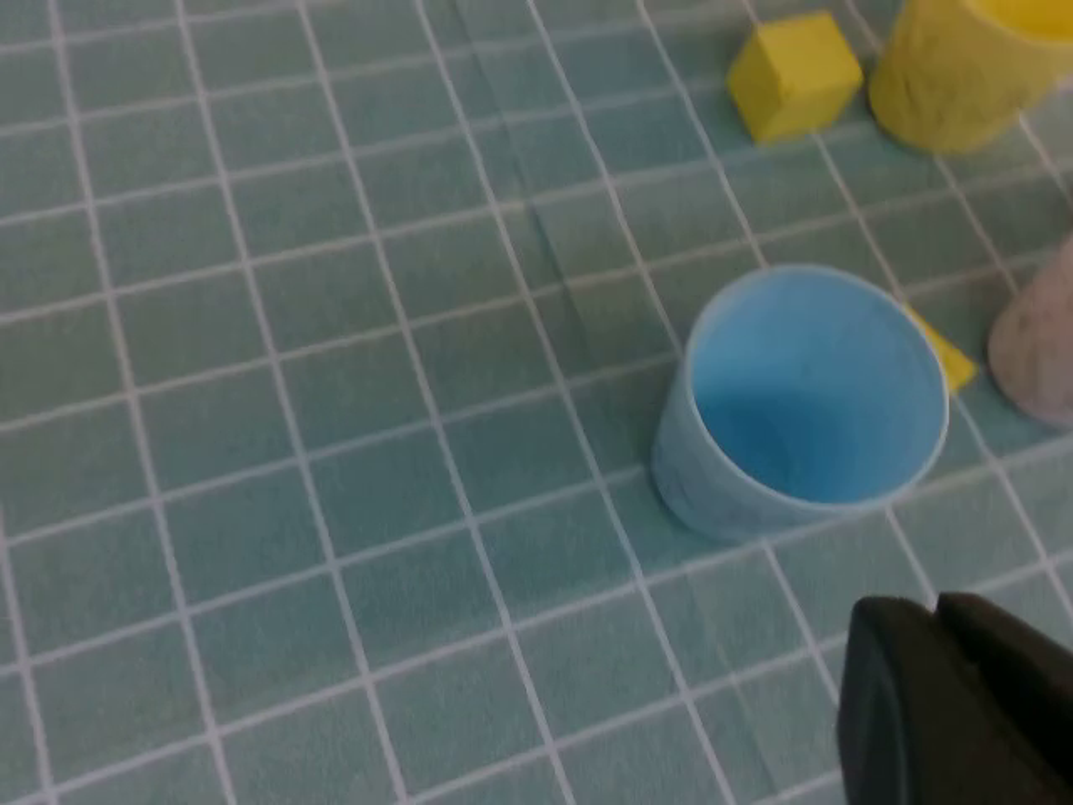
Treating the image as a 2D array with row 0 at the bottom, is the yellow cup at (x=966, y=62) in a higher-numbered row than the light blue cup at (x=807, y=411)?
Answer: Yes
From the camera's view, the space between the yellow cup at (x=966, y=62) and the yellow cube at (x=795, y=74) lies on which side of the yellow cube at (x=795, y=74), right or left?
Answer: Right
Starting your eye at the yellow cup at (x=966, y=62) in the image and moving it to the yellow cube at (x=795, y=74), does your gaze move left or right?
Answer: Left
If an object sitting exactly at the photo's centre swapped places with the light blue cup at (x=807, y=411), which way would that object move, right or left?
Answer: Right
To centre the light blue cup at (x=807, y=411) in the photo, should the camera be panned right or left?
Answer: Right
